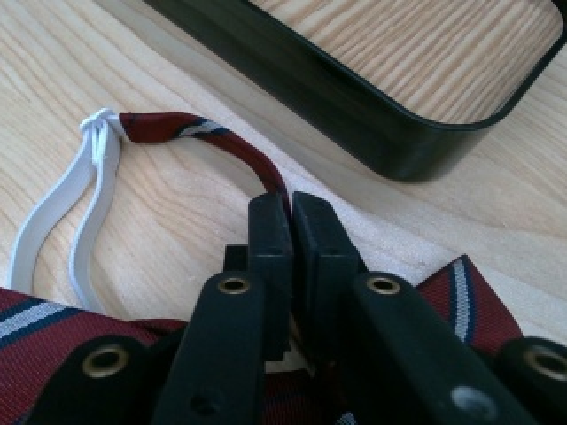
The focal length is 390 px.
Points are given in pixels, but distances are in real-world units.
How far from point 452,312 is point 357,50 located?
91 millimetres

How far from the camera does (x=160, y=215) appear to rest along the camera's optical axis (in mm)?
115

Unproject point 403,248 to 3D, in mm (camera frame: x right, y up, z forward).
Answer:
(34, -11, 114)

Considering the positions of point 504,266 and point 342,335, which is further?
point 504,266

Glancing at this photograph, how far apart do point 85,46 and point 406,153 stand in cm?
12.2

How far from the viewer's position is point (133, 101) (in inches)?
5.14

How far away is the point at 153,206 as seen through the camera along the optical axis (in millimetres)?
116

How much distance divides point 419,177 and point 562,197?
0.150ft

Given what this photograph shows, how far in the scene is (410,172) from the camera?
0.12 meters

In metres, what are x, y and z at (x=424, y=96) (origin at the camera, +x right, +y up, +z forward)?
(0.045, 0.037, 0.127)

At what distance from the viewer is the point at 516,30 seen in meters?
0.14

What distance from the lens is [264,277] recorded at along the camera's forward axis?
78mm

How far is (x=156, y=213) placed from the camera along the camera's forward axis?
11.5cm

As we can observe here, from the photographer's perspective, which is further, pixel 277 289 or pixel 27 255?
pixel 27 255

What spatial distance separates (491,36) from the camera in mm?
139

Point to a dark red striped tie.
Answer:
[20,353]

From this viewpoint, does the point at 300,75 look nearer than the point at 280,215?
No

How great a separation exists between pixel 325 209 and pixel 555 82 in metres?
0.11
